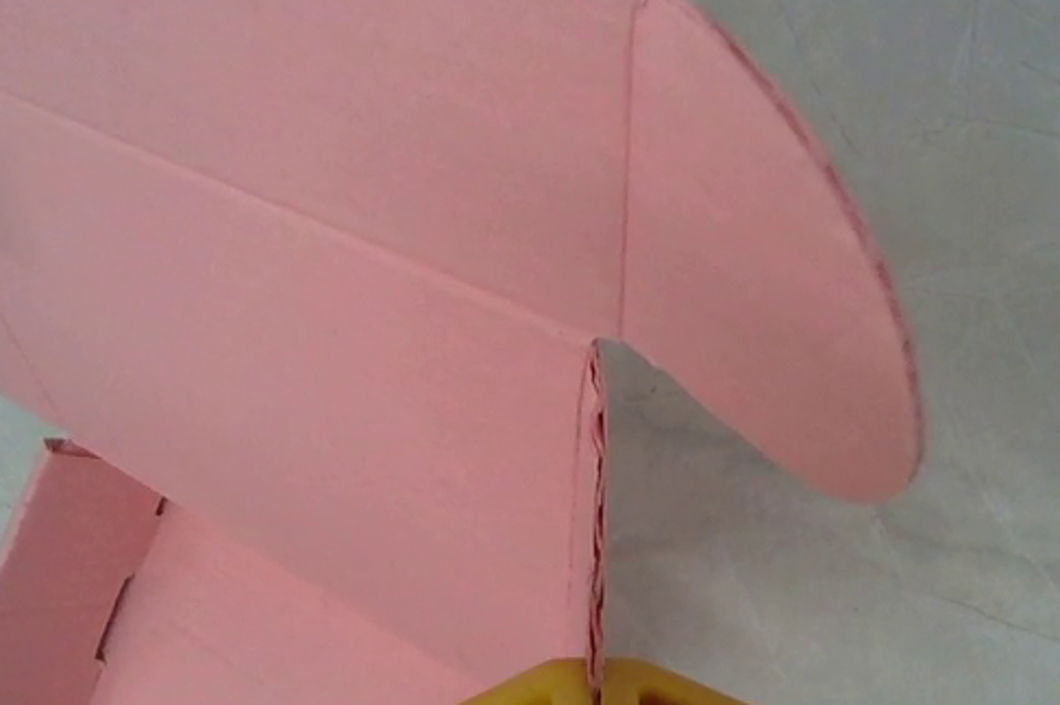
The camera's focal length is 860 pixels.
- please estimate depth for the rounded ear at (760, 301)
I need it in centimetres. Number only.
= 7.6
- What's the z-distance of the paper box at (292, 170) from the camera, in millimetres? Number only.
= 99
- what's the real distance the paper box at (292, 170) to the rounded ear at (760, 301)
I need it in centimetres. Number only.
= 5.7
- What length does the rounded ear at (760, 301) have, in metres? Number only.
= 0.046
